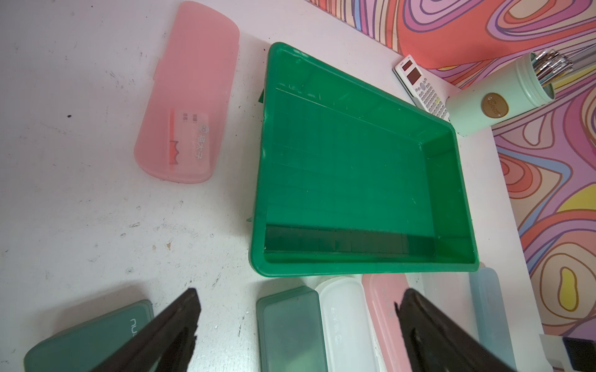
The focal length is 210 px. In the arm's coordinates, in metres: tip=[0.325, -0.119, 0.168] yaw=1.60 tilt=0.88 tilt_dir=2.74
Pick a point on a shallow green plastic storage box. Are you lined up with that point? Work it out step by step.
Shallow green plastic storage box: at (361, 204)
Where the gripper would land if lowered straight down: (234, 273)
Offset right in the picture ≈ 0.182 m
Offset up in the picture ≈ 0.087 m
Picture right, in the arm's axes = (cos(yaw), sin(yaw)) = (cos(1.60), sin(1.60)) = (-0.029, 1.000)
Picture up, in the arm's axes = (-sin(yaw), cos(yaw)) = (-1.000, -0.029)
Move = offset right * picture right + offset up * picture up = 0.182 * (-0.029, 1.000) + 0.087 * (-1.000, -0.029) = (-0.092, 0.179) m
New position = tip + move = (0.325, -0.119) + (-0.092, 0.179) = (0.233, 0.060) m
Length of the move = sqrt((-0.092)^2 + 0.179^2) = 0.201 m
Lined up (within 0.02 m)? 0.201 >= 0.02, so no
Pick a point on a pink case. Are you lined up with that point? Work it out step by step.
Pink case: at (181, 133)
Where the gripper would land if lowered straight down: (234, 273)
Offset right in the picture ≈ -0.070 m
Offset up in the picture ≈ 0.132 m
Picture right, in the arm's axes = (cos(yaw), sin(yaw)) = (cos(1.60), sin(1.60)) = (-0.029, 1.000)
Picture up, in the arm's axes = (-sin(yaw), cos(yaw)) = (-1.000, -0.029)
Move = offset right * picture right + offset up * picture up = -0.070 * (-0.029, 1.000) + 0.132 * (-1.000, -0.029) = (-0.130, -0.074) m
New position = tip + move = (0.325, -0.119) + (-0.130, -0.074) = (0.195, -0.193) m
Length of the move = sqrt((-0.130)^2 + (-0.074)^2) = 0.150 m
Lined up (within 0.02 m)? 0.150 >= 0.02, so no
